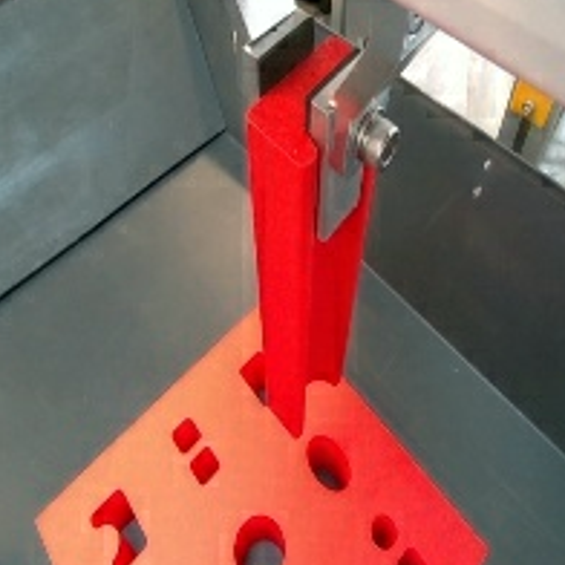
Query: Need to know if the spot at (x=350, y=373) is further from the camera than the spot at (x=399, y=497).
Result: Yep
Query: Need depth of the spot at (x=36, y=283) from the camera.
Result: That's 0.488 m.
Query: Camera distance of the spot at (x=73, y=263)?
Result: Around 0.500 m.
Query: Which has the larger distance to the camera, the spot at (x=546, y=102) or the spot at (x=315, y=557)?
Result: I'd go with the spot at (x=546, y=102).
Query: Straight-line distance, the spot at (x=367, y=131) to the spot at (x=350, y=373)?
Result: Somewhere around 0.337 m.
